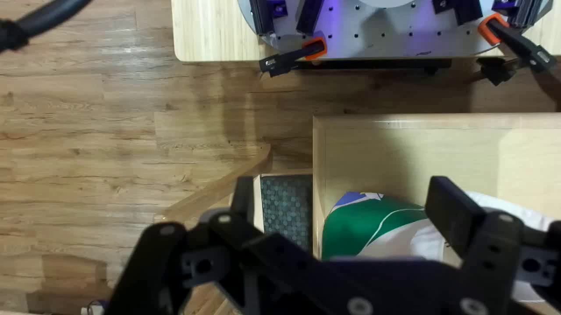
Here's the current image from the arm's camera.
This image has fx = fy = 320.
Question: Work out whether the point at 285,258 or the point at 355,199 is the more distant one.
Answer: The point at 355,199.

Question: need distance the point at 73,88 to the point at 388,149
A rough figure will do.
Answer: Approximately 1.5 metres.

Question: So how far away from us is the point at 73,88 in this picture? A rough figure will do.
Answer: Approximately 1.5 metres.

